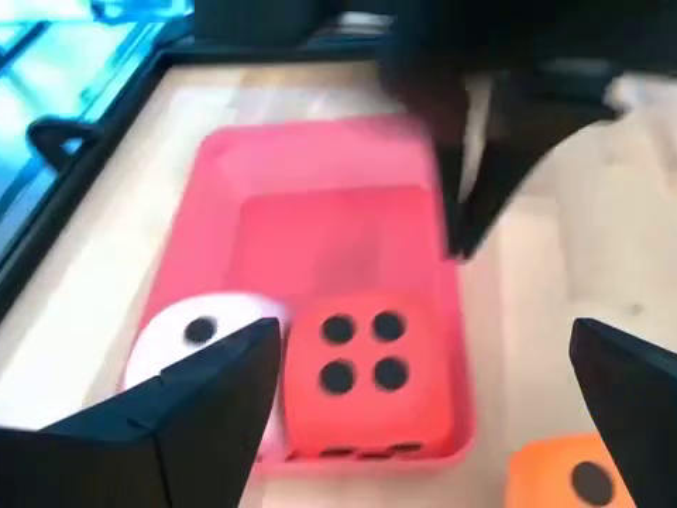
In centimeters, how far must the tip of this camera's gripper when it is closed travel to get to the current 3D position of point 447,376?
11.5

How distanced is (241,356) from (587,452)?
16.9 cm

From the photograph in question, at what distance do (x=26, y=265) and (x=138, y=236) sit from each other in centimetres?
9.0

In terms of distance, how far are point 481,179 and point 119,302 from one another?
0.967 feet

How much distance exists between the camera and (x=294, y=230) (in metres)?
0.380

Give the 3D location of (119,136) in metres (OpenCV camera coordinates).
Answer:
(-0.222, -0.120, 0.485)

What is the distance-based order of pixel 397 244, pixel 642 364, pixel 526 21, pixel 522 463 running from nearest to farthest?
pixel 642 364 < pixel 526 21 < pixel 522 463 < pixel 397 244

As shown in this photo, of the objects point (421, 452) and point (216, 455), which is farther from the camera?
point (421, 452)

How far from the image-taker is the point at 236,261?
37.0cm

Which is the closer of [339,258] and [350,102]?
[339,258]

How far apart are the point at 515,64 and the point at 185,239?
261 millimetres

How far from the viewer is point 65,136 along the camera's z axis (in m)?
0.466

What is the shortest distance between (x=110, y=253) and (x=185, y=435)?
0.366 meters

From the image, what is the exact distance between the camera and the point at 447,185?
0.189m

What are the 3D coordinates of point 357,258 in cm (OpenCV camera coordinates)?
(1.5, 0.4, 35.1)

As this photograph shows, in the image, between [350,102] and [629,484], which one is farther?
[350,102]

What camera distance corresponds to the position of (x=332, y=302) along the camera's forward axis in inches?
9.46

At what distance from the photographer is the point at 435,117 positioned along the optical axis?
161mm

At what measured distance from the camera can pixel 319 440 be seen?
0.213m

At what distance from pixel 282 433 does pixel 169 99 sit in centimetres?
42.6

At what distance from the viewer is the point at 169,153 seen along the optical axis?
0.463 metres

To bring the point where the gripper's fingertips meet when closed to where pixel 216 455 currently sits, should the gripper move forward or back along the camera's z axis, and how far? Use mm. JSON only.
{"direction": "back", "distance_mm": 31}

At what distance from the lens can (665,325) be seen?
0.279m

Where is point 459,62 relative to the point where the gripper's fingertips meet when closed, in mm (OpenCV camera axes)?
(16, -77, 26)

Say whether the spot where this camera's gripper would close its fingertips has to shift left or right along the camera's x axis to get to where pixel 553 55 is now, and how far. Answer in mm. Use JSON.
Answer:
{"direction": "right", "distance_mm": 42}

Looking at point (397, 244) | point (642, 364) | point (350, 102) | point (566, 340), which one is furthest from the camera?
point (350, 102)

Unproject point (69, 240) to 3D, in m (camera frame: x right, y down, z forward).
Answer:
(-0.228, -0.011, 0.409)
